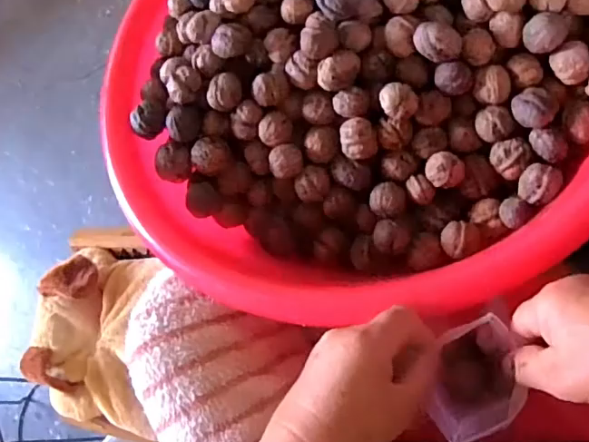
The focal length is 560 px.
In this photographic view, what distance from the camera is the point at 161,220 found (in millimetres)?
481

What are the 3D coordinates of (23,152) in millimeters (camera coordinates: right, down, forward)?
(-700, -183, 1309)

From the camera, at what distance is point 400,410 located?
1.074 feet

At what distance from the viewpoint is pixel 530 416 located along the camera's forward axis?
455mm

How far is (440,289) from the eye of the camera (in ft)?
1.187

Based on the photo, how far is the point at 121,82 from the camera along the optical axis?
543 mm

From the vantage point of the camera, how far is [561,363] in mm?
278

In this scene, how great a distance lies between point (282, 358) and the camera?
43.1 cm

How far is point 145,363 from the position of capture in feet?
1.421

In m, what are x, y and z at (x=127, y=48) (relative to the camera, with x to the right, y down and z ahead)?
(-0.181, -0.180, 0.553)

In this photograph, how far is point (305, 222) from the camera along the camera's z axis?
0.505m
